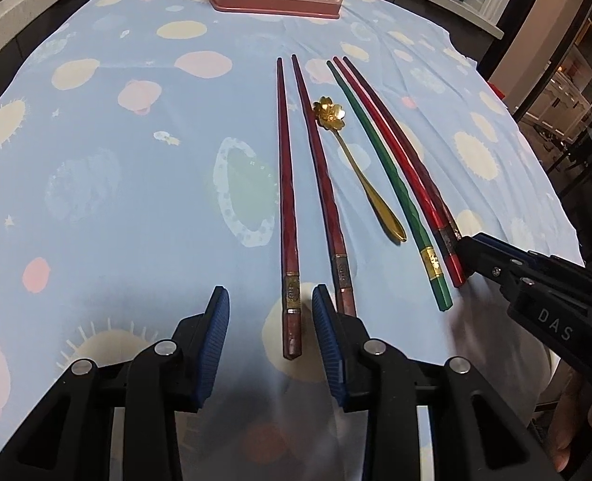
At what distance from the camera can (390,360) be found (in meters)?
0.07

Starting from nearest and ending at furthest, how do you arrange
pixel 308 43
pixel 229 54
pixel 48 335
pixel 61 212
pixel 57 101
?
pixel 48 335 → pixel 61 212 → pixel 57 101 → pixel 229 54 → pixel 308 43

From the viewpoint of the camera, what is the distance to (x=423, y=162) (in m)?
0.21

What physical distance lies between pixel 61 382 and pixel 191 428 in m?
0.06

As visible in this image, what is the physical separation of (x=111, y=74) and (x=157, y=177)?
4.98 inches

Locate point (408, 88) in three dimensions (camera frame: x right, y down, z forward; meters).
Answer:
(0.126, -0.160, 0.265)

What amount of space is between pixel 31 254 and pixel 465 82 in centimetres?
53.3

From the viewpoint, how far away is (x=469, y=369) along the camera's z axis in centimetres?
6.9

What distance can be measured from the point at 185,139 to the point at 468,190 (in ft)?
0.73

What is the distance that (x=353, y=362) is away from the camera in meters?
0.08

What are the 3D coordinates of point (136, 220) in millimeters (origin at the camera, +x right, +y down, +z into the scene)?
(-82, -9, 133)

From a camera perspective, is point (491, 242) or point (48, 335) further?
point (491, 242)

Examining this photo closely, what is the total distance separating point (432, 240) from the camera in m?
0.17

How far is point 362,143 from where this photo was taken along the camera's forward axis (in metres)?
0.20

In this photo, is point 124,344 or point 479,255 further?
point 479,255

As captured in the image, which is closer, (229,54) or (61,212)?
(61,212)

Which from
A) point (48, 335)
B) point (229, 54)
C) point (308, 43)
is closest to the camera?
point (48, 335)

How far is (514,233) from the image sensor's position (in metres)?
0.21

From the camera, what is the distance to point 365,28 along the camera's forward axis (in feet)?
1.09

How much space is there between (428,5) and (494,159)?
0.81m

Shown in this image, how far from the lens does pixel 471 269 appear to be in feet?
0.55

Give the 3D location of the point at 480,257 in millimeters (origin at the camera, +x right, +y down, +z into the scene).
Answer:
(114, 12, 153)

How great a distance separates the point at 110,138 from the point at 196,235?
9.3 centimetres
